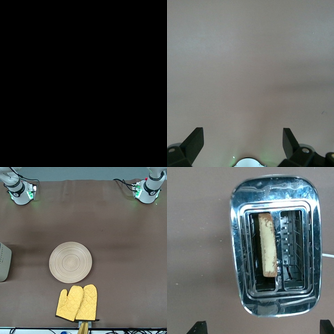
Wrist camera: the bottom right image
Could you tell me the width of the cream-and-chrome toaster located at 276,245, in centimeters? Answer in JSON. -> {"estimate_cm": 15.2}
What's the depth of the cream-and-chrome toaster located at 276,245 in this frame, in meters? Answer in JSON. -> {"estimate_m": 0.326}
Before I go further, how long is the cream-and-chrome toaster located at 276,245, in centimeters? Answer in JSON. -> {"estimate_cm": 24.4}
